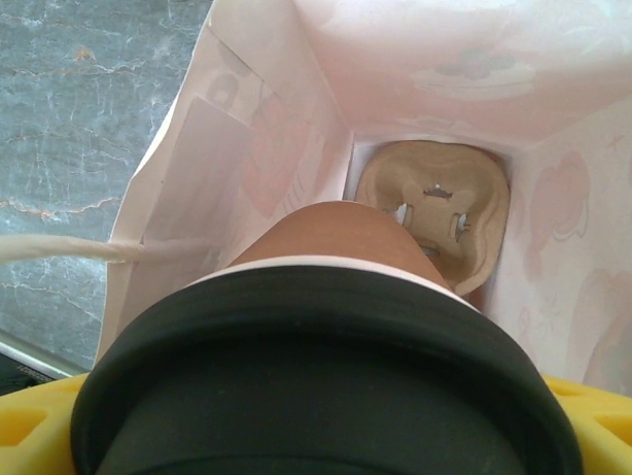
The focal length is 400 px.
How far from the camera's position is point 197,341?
0.061m

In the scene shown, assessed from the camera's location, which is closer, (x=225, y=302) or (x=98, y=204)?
(x=225, y=302)

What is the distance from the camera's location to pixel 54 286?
1.240ft

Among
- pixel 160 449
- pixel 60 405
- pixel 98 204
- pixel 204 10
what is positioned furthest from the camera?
pixel 98 204

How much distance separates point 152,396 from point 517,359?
0.057 metres

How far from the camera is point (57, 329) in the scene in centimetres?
38.0

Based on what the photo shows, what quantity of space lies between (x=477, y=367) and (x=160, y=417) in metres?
0.046

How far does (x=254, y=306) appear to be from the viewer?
0.198 ft

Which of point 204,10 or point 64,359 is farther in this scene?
point 64,359

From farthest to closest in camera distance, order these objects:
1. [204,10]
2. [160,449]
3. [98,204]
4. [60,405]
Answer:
[98,204] > [204,10] > [60,405] > [160,449]

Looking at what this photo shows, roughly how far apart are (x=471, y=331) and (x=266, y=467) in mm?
36

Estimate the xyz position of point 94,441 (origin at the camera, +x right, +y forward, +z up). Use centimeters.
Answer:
(-3.7, 6.8, -3.4)

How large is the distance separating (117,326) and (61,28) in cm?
36.8

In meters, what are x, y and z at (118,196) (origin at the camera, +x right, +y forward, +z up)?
(-0.178, 0.364, 0.037)

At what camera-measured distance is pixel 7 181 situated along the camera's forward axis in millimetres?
378

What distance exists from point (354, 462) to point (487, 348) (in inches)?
1.05

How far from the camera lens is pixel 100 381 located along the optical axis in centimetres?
6.3

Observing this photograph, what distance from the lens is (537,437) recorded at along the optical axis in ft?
0.202

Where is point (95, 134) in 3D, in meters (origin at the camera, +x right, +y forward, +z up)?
(-0.199, 0.363, 0.093)

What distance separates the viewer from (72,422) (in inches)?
2.59

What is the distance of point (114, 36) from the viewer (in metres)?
0.355
